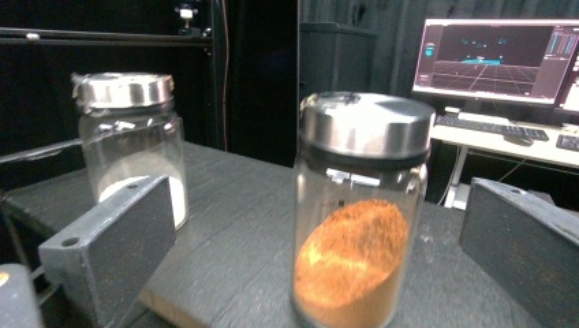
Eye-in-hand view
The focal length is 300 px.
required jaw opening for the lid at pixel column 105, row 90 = 0.02 meters
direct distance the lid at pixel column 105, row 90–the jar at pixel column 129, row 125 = 0.02 meters
